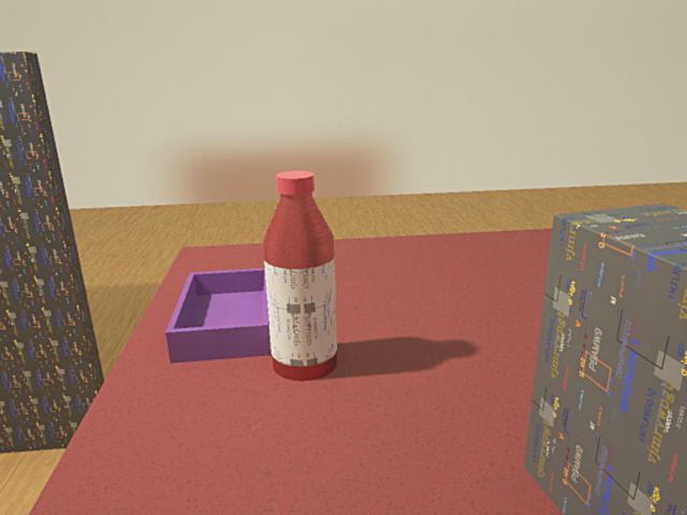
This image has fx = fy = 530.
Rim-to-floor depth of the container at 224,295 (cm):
2.6
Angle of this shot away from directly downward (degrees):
70
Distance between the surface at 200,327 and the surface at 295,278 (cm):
12.1
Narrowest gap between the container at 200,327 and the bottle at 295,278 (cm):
0.7
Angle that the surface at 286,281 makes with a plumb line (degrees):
0
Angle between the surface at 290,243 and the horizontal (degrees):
65
